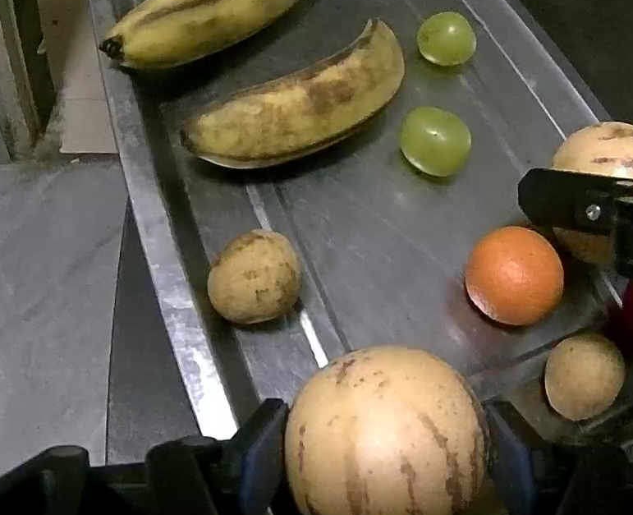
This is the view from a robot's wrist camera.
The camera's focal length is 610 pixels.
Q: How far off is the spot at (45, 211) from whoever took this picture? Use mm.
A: Around 1042 millimetres.
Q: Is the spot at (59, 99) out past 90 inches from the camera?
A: No.
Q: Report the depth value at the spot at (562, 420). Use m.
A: Around 0.189 metres.
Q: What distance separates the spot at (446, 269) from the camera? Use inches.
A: The depth is 8.4 inches.
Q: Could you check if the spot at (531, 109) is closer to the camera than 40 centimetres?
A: Yes.
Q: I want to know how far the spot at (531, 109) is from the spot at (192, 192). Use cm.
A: Around 15.8 centimetres, point to point.
